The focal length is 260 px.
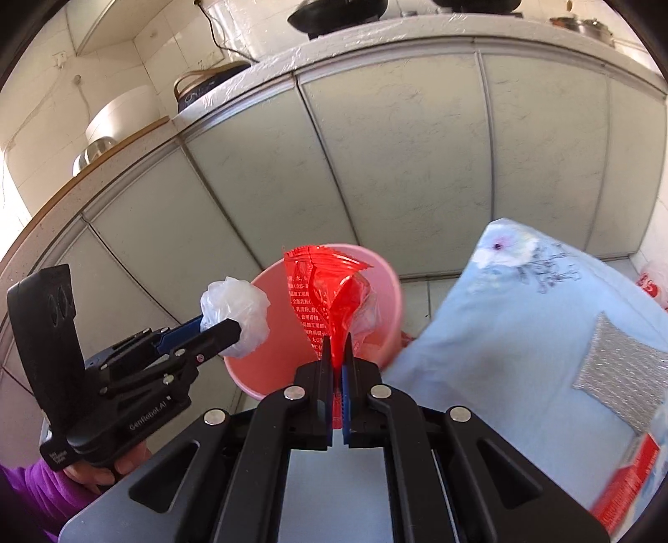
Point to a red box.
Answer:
[626,480]

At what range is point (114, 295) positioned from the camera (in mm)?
399

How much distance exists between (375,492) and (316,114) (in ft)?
2.096

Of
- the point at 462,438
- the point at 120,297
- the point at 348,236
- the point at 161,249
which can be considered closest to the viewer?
the point at 462,438

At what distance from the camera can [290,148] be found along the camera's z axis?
57.0 centimetres

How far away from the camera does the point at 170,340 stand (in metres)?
0.162

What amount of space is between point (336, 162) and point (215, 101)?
0.348 metres

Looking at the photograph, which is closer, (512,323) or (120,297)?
(512,323)

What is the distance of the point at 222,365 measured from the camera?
0.680 meters

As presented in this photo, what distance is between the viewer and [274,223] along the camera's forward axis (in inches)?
29.85

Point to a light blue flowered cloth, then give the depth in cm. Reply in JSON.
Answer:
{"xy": [521, 317], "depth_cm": 19.9}

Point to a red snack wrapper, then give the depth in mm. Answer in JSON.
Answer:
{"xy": [325, 293], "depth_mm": 122}

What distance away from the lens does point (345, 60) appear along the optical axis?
39.2cm

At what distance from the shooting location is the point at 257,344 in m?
0.186

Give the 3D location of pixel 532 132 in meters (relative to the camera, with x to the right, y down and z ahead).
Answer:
(0.462, -0.332, 0.393)

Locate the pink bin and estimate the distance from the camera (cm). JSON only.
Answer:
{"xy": [388, 293], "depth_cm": 29.4}

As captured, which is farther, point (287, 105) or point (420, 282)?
point (420, 282)

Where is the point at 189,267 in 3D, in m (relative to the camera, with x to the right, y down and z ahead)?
(-0.392, -0.022, 0.620)

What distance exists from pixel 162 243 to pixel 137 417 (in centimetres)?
58.6

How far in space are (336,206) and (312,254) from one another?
56.7cm

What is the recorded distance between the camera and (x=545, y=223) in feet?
1.813
